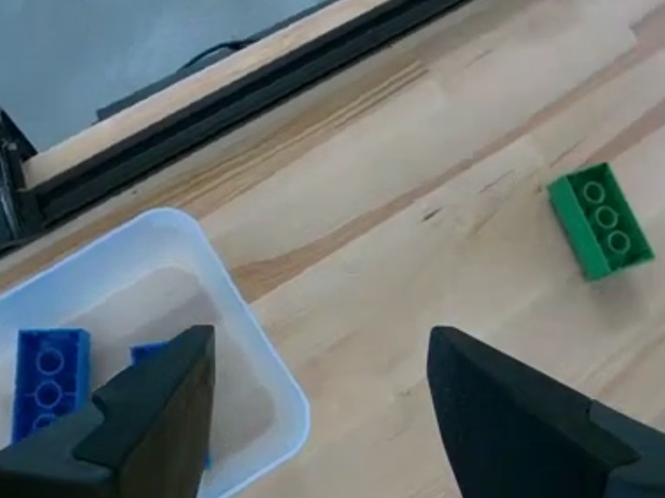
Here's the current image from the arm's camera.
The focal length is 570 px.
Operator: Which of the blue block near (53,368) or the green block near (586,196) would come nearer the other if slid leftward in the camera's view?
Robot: The green block
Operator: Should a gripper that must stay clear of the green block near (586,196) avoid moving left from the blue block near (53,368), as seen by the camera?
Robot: No
